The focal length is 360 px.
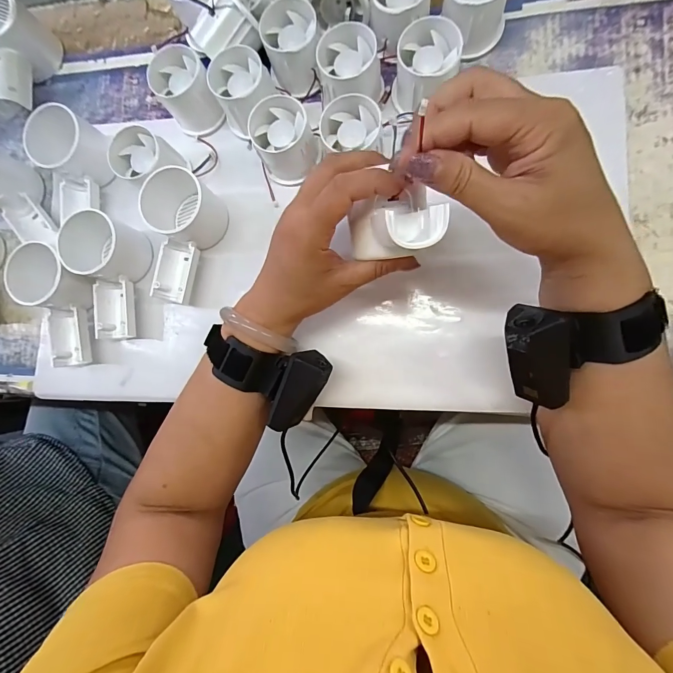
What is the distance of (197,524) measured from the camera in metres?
0.295

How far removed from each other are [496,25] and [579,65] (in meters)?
0.080

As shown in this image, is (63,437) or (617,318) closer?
(617,318)

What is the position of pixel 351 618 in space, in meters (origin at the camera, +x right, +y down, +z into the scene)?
(0.008, 0.152, 0.193)

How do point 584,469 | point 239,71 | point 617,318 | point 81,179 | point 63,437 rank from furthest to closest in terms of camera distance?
point 63,437
point 81,179
point 239,71
point 584,469
point 617,318

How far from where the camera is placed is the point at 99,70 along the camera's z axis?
1.301 feet

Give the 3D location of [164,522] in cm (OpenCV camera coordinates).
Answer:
(-13.6, 14.7, 28.4)

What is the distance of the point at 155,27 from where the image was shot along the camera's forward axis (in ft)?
1.272

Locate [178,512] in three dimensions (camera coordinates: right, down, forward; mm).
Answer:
(-130, 145, 295)

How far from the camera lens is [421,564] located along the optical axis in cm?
21.7

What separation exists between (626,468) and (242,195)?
1.263ft

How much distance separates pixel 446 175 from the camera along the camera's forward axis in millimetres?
187

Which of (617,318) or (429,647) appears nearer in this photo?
(429,647)

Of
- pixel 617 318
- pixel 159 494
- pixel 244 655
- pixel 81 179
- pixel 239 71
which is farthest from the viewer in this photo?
pixel 81 179

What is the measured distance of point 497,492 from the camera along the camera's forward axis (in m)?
0.422

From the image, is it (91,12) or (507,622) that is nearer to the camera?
(507,622)

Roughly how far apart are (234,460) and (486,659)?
21.6cm

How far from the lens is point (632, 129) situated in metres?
0.299

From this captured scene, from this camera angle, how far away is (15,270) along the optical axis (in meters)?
0.333

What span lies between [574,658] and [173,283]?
385mm

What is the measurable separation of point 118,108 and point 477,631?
1.782 feet

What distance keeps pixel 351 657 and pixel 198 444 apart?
181 millimetres

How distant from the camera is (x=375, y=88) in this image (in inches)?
12.79
